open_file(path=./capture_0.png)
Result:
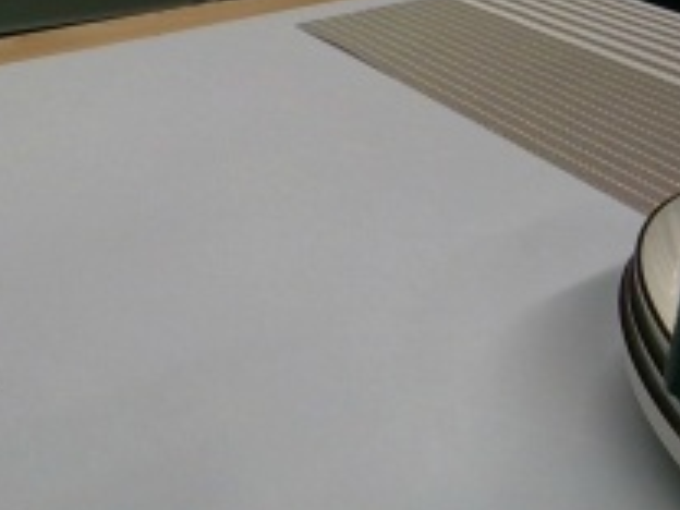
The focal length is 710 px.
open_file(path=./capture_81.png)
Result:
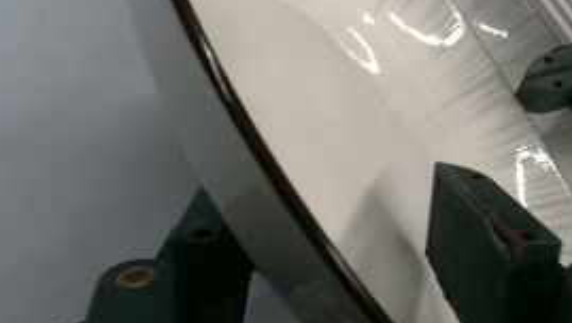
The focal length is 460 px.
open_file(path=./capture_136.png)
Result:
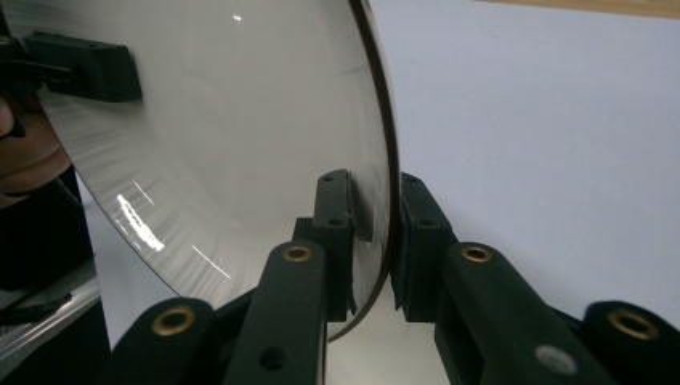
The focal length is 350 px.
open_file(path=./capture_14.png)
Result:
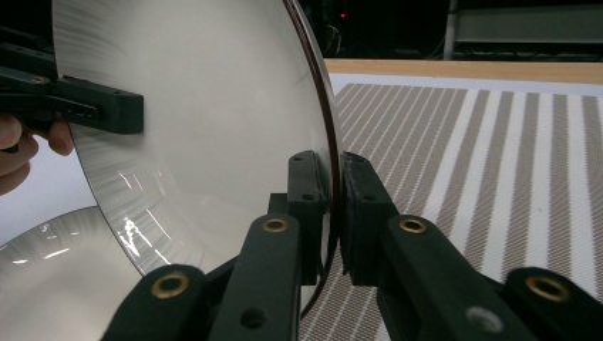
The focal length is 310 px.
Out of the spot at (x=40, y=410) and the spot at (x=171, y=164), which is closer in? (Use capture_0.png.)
spot at (x=40, y=410)

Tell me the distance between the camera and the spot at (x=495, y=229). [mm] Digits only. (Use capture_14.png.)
212

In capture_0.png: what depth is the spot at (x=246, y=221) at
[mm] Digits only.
307

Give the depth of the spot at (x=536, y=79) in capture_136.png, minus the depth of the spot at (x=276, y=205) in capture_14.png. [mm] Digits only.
204

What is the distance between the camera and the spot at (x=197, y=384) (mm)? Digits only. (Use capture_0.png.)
230

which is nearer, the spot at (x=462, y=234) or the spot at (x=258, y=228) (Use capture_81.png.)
spot at (x=258, y=228)

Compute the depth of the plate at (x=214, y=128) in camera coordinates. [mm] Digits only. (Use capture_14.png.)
160

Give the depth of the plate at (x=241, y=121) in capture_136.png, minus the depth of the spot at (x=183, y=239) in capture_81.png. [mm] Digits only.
77

